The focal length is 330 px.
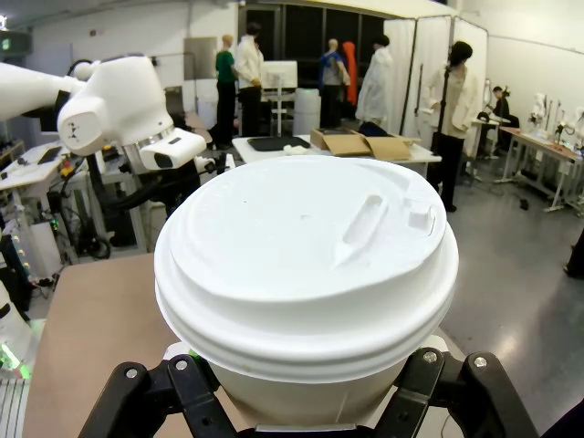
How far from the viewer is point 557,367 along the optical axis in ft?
4.614

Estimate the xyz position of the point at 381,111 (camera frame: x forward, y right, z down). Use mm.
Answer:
(3427, 991, -1276)

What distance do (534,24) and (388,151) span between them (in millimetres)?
4693

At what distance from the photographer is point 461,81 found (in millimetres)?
2519

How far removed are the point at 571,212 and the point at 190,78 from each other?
6.470 metres

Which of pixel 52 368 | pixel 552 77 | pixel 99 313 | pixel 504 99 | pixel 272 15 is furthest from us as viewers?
pixel 272 15

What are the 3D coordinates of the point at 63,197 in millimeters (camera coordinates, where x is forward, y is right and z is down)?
(1851, -1524, -202)

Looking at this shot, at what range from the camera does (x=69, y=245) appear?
2.096 m

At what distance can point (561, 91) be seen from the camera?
341.9 cm

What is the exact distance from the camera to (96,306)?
70.7cm

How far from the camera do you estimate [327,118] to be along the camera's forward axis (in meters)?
5.202

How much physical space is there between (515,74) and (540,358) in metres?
4.763

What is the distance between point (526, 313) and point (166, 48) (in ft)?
20.343

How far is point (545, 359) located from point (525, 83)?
456.2cm

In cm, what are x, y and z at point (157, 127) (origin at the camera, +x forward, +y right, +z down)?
(43.7, -19.3, -14.4)

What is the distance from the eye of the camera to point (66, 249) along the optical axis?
2.113 metres

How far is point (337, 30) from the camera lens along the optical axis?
5.606m

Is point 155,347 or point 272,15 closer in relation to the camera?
point 155,347

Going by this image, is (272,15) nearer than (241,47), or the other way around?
(241,47)

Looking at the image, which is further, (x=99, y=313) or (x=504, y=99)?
(x=504, y=99)

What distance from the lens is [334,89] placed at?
512.2cm

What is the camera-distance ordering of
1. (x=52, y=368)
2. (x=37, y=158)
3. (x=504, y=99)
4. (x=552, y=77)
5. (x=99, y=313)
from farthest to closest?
(x=504, y=99), (x=552, y=77), (x=37, y=158), (x=99, y=313), (x=52, y=368)

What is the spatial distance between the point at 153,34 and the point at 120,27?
62.2 centimetres
